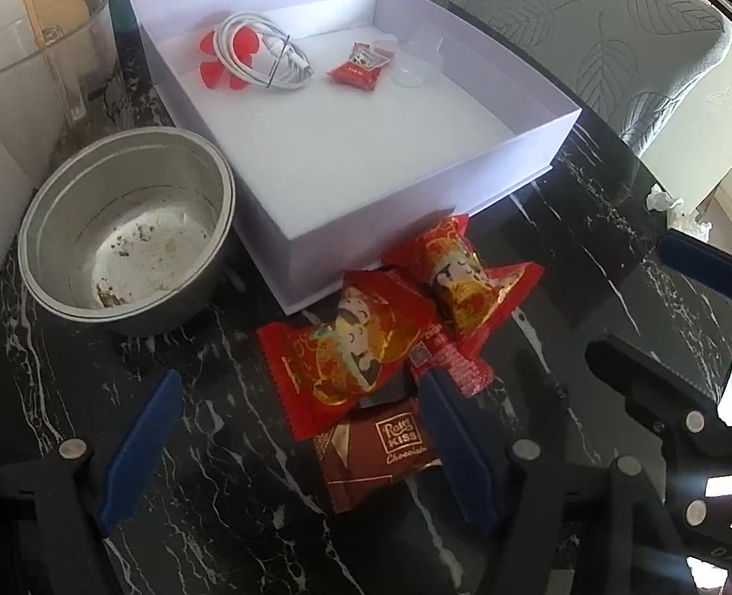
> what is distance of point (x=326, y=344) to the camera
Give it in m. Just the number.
0.147
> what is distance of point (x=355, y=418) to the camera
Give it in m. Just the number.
0.159
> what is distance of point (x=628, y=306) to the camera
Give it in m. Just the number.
0.219
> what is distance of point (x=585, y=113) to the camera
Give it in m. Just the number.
0.318
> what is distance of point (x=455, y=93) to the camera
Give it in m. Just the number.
0.277
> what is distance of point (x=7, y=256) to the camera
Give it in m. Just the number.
0.159
